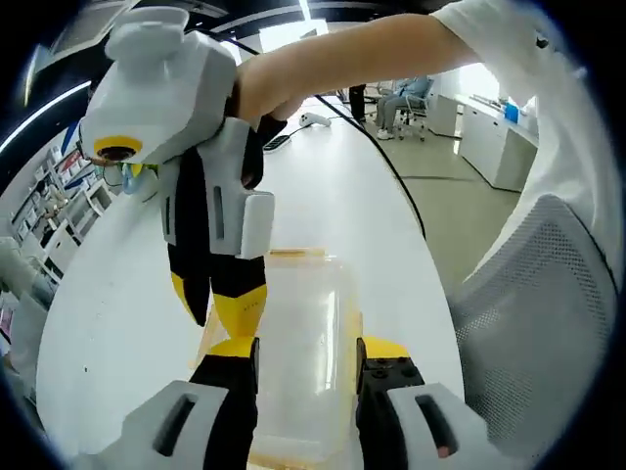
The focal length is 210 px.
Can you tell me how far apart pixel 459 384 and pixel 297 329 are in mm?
189

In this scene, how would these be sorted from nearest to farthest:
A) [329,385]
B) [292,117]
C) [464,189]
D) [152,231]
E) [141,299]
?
1. [329,385]
2. [141,299]
3. [152,231]
4. [292,117]
5. [464,189]

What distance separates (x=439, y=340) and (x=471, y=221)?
5.730ft

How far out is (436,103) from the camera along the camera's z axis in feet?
7.142

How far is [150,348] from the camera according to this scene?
0.197 m

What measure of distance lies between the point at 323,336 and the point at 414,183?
2.003 meters

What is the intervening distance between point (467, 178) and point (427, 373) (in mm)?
2515

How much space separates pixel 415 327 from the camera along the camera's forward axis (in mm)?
188

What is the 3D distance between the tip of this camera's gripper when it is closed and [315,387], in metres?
0.096

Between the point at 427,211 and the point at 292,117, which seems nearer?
the point at 292,117

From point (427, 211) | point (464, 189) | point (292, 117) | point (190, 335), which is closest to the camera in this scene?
point (190, 335)

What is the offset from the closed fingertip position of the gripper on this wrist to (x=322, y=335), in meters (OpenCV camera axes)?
(0.014, 0.046, 0.076)

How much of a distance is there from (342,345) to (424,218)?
5.173 ft

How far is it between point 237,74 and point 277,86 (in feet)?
0.075

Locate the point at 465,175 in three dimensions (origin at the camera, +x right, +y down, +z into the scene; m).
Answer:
(1.814, -0.787, 1.843)

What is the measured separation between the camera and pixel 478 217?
1387 mm

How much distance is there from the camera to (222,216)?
0.093 m

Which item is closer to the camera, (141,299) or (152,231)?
(141,299)

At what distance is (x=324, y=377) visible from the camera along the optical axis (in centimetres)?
16.9

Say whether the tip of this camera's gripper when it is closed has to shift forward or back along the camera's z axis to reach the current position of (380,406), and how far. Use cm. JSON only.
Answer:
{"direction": "back", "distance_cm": 7.5}

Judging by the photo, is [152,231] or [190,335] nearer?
[190,335]

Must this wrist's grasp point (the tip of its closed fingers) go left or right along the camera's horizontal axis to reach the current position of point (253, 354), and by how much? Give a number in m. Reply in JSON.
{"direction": "left", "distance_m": 0.026}

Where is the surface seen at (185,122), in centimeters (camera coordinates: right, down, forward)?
(-5.0, -4.8, 6.1)

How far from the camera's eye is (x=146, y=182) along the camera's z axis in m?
0.492

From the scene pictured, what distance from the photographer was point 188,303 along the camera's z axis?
12.8 cm

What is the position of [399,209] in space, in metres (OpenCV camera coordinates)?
(0.147, -0.056, 0.319)

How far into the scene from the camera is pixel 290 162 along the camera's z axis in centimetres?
49.0
